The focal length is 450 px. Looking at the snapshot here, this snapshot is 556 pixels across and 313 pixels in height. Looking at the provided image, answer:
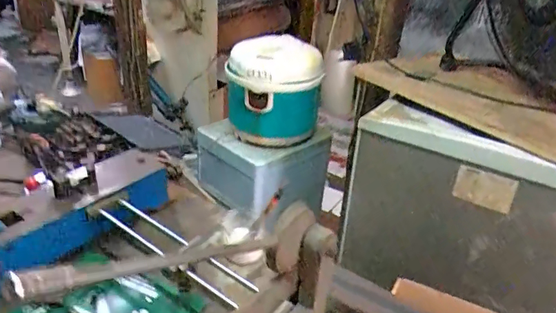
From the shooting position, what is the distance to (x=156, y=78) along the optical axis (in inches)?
108.93

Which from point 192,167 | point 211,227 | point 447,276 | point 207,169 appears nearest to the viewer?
point 447,276

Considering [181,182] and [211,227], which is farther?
[181,182]

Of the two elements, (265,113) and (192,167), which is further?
(192,167)

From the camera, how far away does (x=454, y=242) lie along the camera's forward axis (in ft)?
3.113

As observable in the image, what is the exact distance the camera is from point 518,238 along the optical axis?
86.1 cm

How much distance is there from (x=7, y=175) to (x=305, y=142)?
759mm

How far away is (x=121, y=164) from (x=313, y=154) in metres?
0.545

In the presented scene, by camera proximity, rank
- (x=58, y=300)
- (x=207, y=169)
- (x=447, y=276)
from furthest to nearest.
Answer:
(x=207, y=169)
(x=447, y=276)
(x=58, y=300)

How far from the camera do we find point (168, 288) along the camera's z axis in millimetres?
843

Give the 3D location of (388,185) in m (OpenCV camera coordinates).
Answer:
(0.246, 0.065, 1.001)

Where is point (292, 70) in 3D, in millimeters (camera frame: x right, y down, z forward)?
(41, -248, 1295)

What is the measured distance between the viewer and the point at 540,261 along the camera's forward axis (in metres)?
0.860

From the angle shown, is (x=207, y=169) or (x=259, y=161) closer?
(x=259, y=161)

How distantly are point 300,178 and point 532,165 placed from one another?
0.679 meters

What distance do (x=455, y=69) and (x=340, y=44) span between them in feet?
1.230

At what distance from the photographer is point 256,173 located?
1263 mm

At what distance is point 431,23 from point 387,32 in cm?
11.0

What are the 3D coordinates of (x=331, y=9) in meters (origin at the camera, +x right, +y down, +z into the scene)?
(0.144, -0.397, 1.211)

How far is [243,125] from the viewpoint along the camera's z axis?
126.6cm

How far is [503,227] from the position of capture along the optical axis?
86.7 centimetres

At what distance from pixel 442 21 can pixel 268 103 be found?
483mm

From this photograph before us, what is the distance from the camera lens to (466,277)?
0.946m
